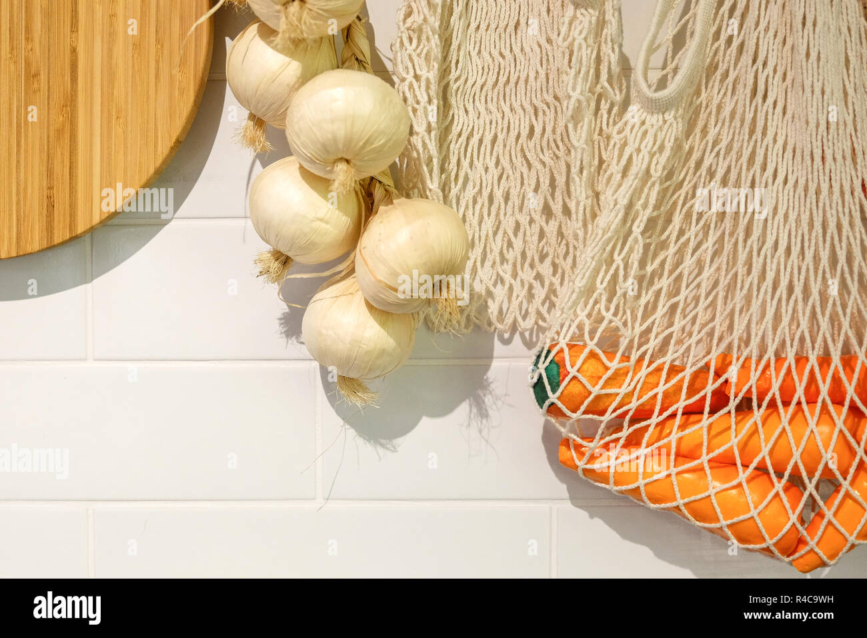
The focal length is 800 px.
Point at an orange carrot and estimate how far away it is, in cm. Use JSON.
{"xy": [696, 488], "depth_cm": 45.9}
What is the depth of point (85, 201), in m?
0.490
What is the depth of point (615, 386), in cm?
46.2
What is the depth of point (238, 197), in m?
0.505
